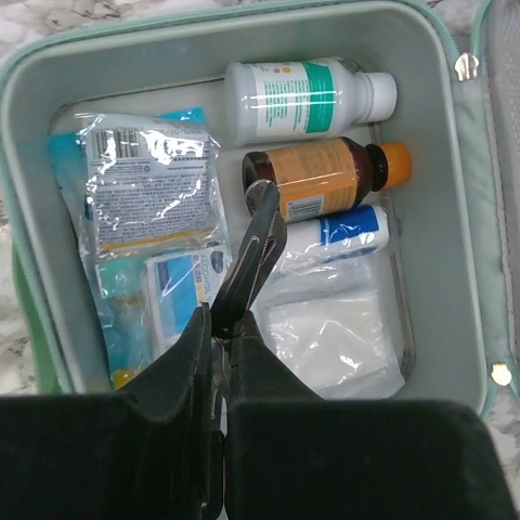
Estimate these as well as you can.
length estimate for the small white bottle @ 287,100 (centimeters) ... 10.1
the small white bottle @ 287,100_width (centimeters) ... 4.1
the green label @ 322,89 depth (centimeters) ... 23.4
